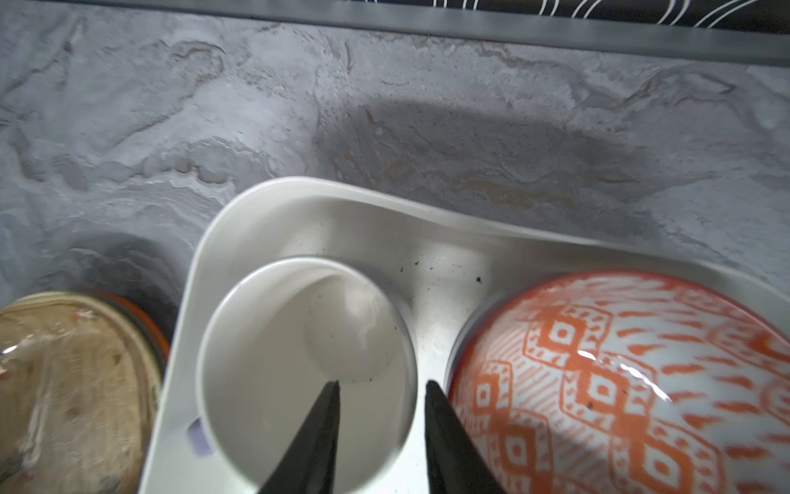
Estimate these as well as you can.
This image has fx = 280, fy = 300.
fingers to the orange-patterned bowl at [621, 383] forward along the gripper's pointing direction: 2.5 cm
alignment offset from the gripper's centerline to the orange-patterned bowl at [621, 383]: right 11.4 cm, down 2.8 cm
